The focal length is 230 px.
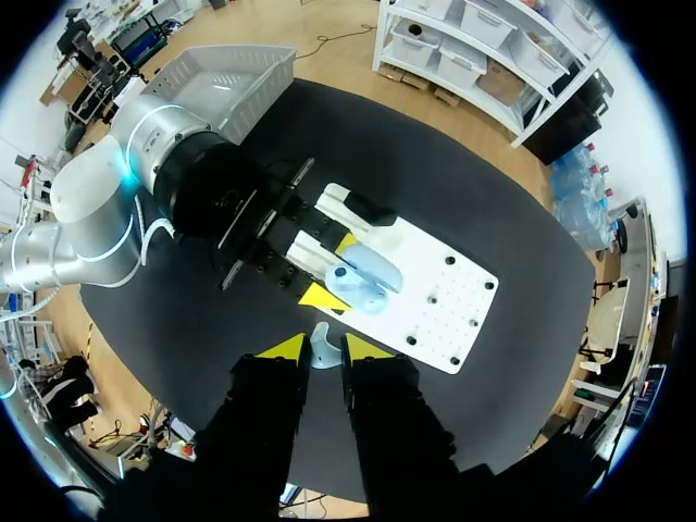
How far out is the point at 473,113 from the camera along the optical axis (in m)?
1.19

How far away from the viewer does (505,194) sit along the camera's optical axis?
314mm

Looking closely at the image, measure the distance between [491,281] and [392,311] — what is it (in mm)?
165

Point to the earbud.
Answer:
(323,348)

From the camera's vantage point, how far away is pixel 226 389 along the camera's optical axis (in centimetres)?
27.4

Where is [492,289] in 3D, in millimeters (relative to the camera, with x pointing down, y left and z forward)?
(54, -237, 284)

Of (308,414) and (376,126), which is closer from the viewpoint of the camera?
(308,414)

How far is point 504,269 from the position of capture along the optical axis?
0.29m

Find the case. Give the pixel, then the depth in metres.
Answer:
(359, 281), 0.159 metres

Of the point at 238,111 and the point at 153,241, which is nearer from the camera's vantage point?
the point at 238,111

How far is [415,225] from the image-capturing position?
12.08 inches

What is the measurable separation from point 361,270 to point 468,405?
1.074 ft

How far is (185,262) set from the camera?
11.73 inches

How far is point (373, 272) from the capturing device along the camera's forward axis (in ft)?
0.49

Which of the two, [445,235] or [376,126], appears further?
[376,126]

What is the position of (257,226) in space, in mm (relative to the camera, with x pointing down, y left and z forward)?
(-21, 60, 171)

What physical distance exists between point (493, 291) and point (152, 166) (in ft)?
1.45

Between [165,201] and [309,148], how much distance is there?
0.858ft

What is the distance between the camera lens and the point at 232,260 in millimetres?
169
